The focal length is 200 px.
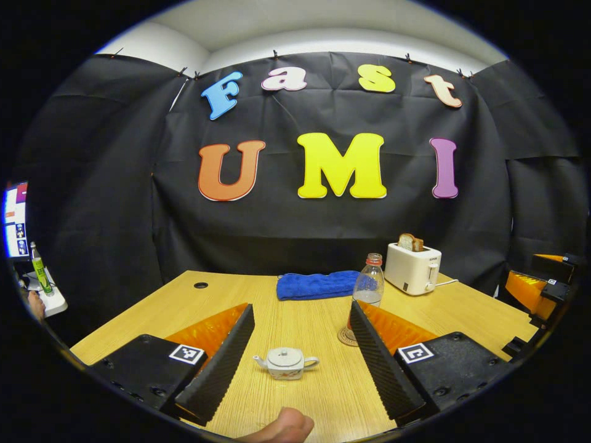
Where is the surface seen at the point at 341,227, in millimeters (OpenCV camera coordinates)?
(174, 25, 722)

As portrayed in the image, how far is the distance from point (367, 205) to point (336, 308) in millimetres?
441

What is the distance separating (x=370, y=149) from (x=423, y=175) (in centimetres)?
25.6

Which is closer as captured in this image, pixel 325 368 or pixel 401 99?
pixel 325 368

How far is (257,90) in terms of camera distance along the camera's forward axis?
0.756 meters

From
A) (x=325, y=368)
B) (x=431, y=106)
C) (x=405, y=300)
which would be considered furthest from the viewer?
(x=431, y=106)

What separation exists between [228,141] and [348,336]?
920 mm

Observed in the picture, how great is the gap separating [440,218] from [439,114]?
0.611m

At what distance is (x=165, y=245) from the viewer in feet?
2.571

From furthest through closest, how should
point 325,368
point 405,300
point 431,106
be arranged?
1. point 431,106
2. point 405,300
3. point 325,368

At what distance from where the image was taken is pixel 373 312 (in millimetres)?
118

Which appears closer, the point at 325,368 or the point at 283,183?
the point at 325,368

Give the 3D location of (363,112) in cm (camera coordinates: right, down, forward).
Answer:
(29.4, -55.4, 71.1)

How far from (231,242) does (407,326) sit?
74.0cm

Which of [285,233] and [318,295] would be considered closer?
[318,295]

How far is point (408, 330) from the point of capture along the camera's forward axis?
3.43 inches

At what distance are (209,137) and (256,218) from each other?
512 mm

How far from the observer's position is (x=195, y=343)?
0.078 m

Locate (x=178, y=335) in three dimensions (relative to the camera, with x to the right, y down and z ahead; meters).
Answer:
(-0.069, 0.075, 0.081)

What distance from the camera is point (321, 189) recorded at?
72.7cm

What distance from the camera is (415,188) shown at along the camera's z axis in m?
0.678

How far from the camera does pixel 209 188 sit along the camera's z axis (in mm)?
765

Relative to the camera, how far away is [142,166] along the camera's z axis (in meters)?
0.682
